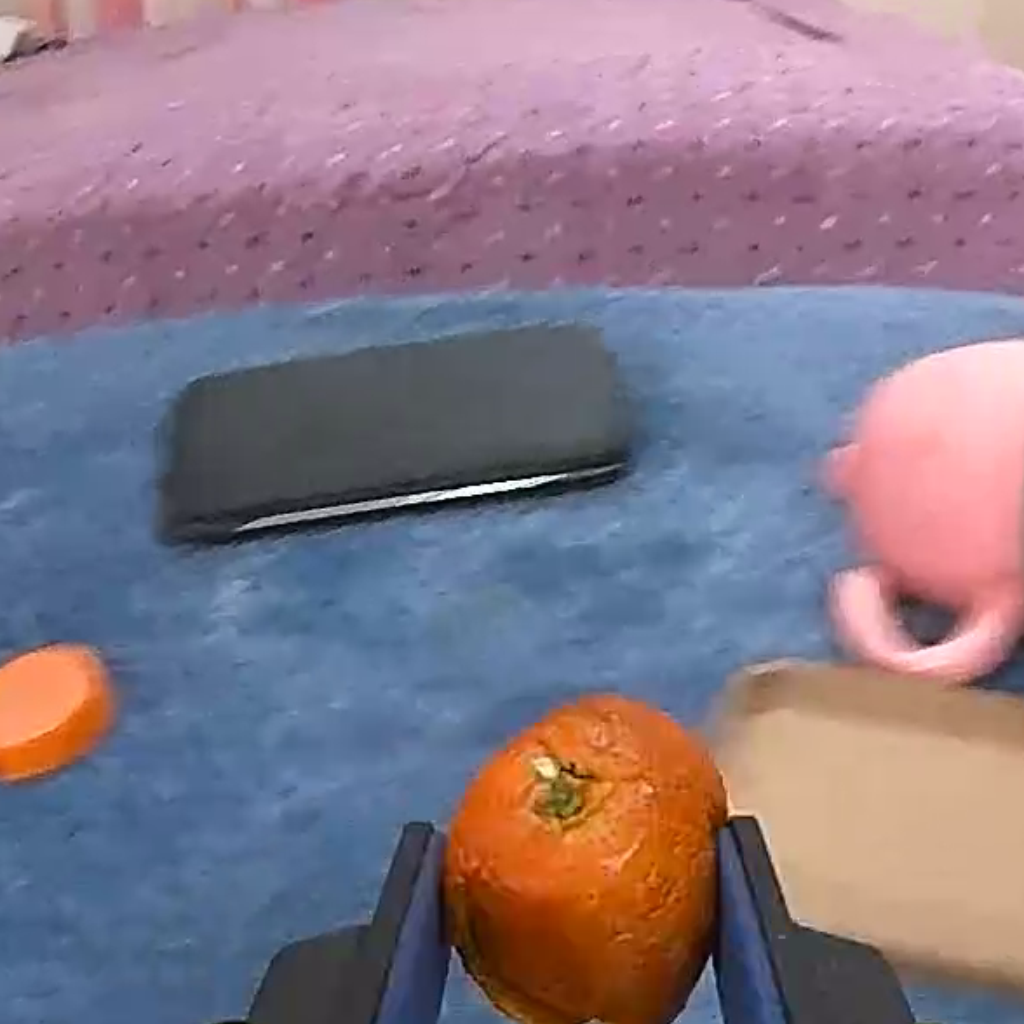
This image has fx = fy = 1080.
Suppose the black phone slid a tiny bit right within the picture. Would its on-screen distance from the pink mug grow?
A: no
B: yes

A

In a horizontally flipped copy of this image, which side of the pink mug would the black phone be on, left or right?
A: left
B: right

B

